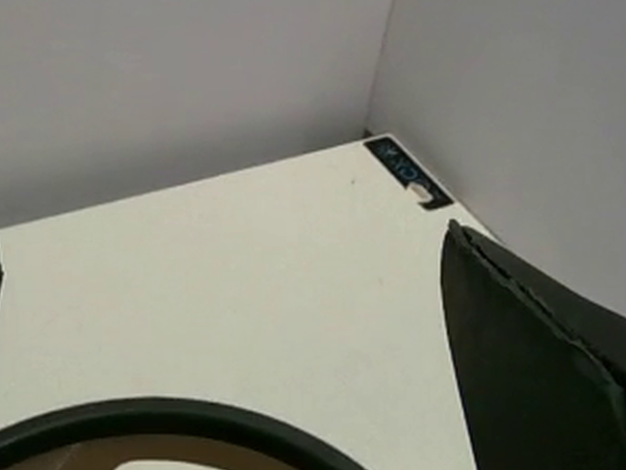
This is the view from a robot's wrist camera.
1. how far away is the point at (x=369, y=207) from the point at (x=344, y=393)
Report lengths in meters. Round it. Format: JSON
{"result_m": 0.21}
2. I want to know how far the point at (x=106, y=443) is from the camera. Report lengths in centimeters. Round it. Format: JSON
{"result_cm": 28}
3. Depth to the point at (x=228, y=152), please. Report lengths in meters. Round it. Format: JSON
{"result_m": 0.80}
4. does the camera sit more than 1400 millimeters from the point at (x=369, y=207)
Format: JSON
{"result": false}
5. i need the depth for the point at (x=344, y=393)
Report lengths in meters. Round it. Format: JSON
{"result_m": 0.60}
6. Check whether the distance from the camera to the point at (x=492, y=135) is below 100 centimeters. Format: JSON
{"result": true}
